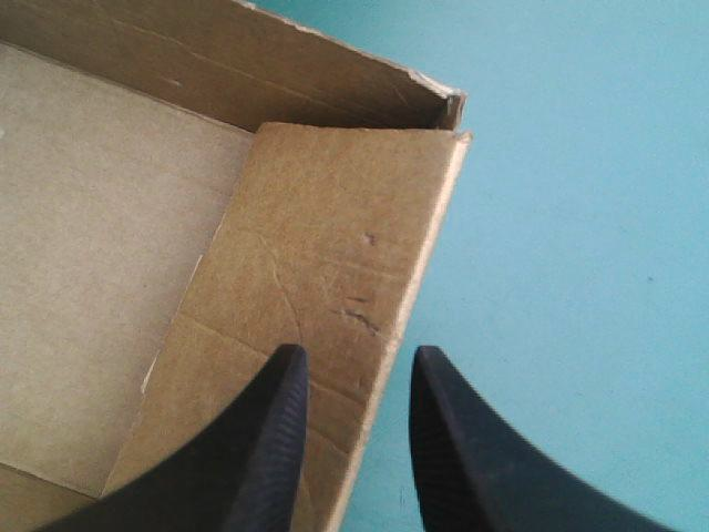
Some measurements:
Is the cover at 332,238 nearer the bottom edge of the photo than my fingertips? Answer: no
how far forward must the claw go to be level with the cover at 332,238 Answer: 43 mm
